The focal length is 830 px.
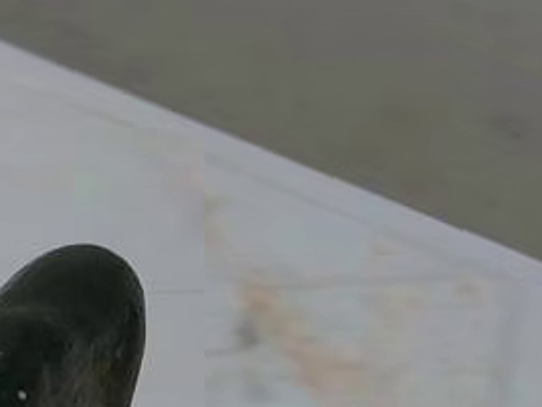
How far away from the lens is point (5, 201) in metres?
0.316

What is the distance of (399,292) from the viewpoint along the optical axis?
13.04 inches

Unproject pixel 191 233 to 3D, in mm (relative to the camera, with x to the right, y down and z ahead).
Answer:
(-30, 13, 326)

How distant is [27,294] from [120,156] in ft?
0.912

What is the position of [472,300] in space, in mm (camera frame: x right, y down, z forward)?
(86, 42, 342)

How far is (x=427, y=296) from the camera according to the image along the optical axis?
13.23 inches

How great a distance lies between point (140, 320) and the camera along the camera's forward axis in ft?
0.340

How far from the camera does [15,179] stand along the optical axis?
0.329 m

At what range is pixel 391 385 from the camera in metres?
0.283

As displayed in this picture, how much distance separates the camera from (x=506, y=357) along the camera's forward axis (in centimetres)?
31.5

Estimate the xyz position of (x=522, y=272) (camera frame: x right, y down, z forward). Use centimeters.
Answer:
(11.7, 3.2, 37.1)

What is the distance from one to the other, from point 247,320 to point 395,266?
0.277 feet

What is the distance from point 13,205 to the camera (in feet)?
1.033

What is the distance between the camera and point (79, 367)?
0.260ft
